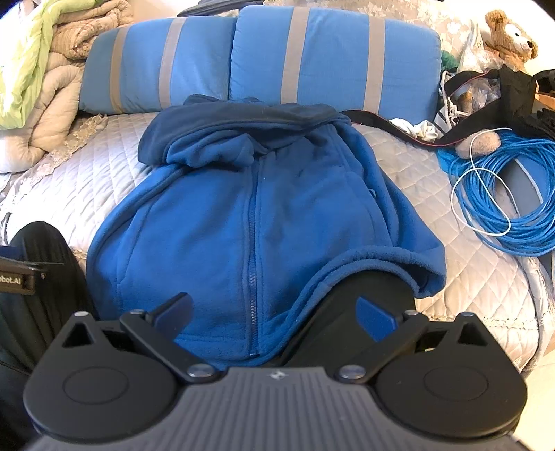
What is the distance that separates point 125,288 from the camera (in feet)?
0.991

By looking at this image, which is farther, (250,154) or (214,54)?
(214,54)

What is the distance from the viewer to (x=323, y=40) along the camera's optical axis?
54.2 cm

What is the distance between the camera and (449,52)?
0.522m

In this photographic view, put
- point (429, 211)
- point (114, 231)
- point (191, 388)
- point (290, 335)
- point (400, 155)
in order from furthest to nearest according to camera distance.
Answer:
1. point (400, 155)
2. point (429, 211)
3. point (114, 231)
4. point (290, 335)
5. point (191, 388)

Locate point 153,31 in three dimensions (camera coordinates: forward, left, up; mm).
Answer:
(577, 406, 673)

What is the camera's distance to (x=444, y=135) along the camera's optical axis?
1.746 ft

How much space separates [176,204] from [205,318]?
0.175m

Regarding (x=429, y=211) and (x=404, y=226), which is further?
(x=429, y=211)

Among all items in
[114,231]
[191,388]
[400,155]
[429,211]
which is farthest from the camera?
[400,155]

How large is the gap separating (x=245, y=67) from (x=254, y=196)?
0.492 metres

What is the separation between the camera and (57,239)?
29.1 centimetres

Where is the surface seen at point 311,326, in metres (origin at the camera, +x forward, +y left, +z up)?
(0.234, -0.033, -0.085)

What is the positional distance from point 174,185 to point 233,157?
0.104 metres

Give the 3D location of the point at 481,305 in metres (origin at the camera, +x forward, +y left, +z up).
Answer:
(0.286, -0.307, -0.104)

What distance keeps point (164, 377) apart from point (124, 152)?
0.696 meters

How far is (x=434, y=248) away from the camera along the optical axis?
0.265 m

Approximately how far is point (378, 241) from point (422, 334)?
276 millimetres

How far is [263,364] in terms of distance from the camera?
261mm

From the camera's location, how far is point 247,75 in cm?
63.5

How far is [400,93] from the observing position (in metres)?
0.563

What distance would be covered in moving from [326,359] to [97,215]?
453 mm

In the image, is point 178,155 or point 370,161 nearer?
point 178,155
